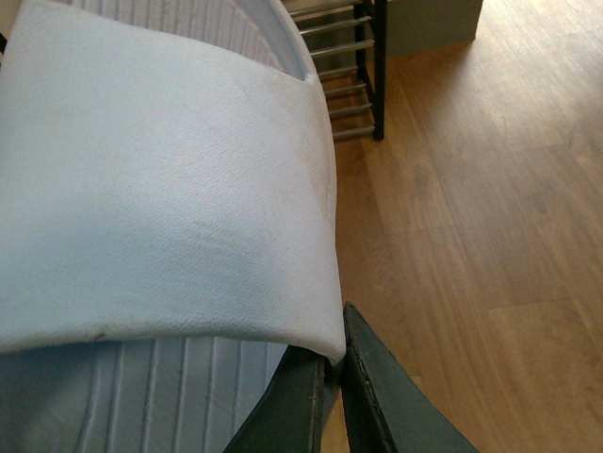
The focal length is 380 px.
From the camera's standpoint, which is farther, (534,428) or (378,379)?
(534,428)

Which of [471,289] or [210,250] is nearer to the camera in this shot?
[210,250]

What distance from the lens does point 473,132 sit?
68.3 centimetres

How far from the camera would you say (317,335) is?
0.076 meters

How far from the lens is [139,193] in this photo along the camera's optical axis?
6.5cm

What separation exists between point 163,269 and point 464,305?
1.764 ft

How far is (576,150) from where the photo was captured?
630 millimetres

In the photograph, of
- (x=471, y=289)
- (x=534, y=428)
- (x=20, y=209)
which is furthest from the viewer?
(x=471, y=289)

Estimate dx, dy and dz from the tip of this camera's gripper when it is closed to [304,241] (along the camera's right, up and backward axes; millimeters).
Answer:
(-7, 20, 21)

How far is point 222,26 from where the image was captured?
0.111 meters

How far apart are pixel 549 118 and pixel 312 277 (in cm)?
78.0

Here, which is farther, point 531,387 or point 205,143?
point 531,387

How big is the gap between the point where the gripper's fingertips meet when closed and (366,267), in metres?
0.488

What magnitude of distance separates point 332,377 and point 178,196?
49 mm

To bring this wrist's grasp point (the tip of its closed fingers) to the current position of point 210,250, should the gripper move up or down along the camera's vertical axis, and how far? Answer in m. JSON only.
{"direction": "up", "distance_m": 0.019}

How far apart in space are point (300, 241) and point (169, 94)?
39 mm

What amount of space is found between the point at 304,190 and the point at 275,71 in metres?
0.031

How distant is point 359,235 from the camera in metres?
0.607

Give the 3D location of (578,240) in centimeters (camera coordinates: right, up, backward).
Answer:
(40.8, -1.3, -54.7)

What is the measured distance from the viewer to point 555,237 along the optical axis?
555mm

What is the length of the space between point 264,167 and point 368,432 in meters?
0.054

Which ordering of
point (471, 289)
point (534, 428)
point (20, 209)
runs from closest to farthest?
point (20, 209) < point (534, 428) < point (471, 289)

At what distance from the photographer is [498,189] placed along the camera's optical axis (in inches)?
24.08

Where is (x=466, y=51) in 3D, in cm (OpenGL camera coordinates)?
(36.5, 39.7, -82.3)

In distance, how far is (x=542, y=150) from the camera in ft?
2.101

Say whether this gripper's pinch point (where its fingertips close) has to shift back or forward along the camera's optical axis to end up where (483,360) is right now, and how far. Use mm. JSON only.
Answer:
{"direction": "forward", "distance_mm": 383}

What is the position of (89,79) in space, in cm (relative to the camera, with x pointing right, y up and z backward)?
(-4.2, 3.0, -7.4)
